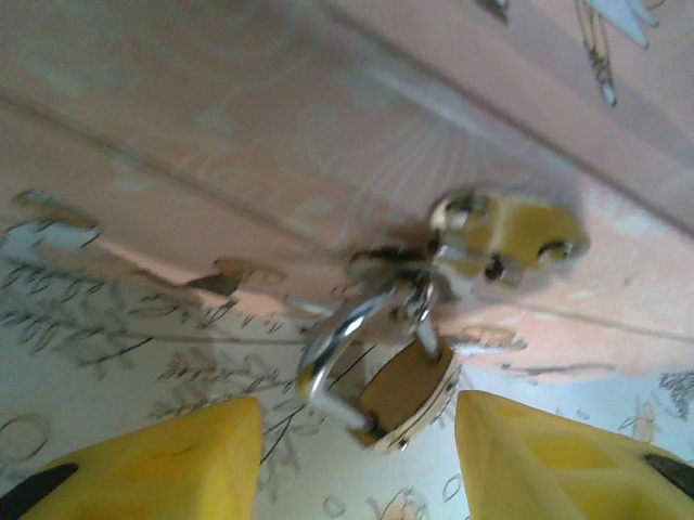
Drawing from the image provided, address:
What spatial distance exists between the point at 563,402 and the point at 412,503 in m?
0.08

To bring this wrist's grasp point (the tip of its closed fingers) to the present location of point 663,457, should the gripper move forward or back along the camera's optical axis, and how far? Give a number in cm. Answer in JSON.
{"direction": "back", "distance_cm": 3.1}

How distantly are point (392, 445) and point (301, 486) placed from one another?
25 millimetres

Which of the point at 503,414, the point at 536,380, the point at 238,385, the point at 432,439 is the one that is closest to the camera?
the point at 503,414

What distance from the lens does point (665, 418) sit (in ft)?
0.64

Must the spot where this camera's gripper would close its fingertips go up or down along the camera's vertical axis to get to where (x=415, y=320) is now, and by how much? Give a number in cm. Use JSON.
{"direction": "up", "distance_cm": 2.1}

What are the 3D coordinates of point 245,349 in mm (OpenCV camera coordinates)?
(-26, 22, 106)

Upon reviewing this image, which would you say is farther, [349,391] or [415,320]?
[349,391]

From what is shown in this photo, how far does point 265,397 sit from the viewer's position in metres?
0.10

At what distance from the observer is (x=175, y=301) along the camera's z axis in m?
0.10

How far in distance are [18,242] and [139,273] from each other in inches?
0.89

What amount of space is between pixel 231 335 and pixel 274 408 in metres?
0.02

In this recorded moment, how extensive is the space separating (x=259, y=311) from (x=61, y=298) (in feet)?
0.14

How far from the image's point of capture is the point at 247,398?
0.289ft

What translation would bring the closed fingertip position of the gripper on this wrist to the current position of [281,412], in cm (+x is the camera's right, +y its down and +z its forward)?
(-1.9, 0.4, 1.2)

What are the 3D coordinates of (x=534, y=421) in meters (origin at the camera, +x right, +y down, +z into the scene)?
(0.033, 0.029, 0.075)

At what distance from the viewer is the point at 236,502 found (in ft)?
0.26

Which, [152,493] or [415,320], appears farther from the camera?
[415,320]

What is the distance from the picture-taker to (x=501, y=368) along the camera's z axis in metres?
0.14

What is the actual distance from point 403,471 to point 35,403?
9.0cm

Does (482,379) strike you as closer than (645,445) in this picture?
No

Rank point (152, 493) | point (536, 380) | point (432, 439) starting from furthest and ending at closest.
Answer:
1. point (536, 380)
2. point (432, 439)
3. point (152, 493)

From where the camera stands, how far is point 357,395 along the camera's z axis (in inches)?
4.62

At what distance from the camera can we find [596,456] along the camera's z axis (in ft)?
0.22

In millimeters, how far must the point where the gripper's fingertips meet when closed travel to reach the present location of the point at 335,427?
21

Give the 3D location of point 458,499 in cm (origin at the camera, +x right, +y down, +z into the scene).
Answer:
(3.2, 7.1, 12.4)

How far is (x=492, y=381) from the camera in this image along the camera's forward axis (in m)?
0.15
